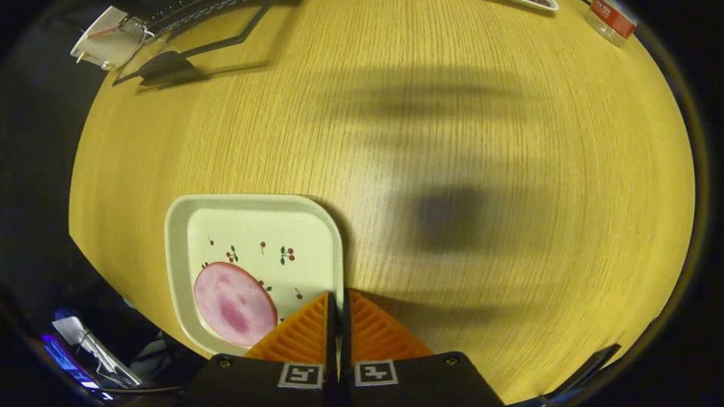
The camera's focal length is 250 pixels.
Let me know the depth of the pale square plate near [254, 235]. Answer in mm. 160 mm
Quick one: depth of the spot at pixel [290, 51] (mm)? 169 mm
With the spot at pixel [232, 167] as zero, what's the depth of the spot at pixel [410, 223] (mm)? -28 mm
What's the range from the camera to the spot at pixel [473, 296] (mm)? 135 mm
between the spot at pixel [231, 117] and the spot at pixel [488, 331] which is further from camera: The spot at pixel [231, 117]
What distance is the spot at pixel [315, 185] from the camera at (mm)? 159 mm
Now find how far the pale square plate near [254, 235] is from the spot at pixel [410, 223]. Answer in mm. 106 mm
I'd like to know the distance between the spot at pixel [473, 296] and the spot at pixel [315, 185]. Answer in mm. 133 mm
